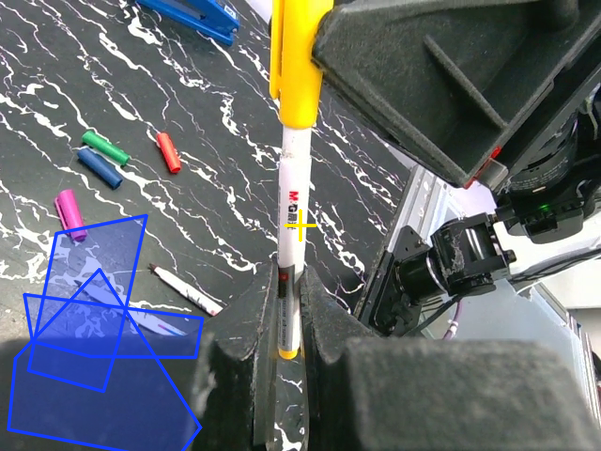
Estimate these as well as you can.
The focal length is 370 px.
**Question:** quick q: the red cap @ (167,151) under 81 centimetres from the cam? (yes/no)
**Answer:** yes

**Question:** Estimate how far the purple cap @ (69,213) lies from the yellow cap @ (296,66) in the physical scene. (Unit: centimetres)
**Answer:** 27.3 centimetres

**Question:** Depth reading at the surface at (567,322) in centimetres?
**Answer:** 80.4 centimetres

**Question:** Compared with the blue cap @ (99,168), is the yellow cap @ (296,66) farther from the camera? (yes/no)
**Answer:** no

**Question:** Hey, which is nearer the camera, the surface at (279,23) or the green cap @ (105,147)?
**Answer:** the surface at (279,23)

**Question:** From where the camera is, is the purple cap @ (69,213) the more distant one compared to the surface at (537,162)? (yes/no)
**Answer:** yes

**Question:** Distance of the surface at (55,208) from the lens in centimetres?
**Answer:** 29.8 centimetres

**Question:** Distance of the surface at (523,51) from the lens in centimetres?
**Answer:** 12.6 centimetres

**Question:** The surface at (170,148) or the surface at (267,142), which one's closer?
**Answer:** the surface at (170,148)

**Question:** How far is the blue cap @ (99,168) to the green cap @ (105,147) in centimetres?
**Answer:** 2.3 centimetres

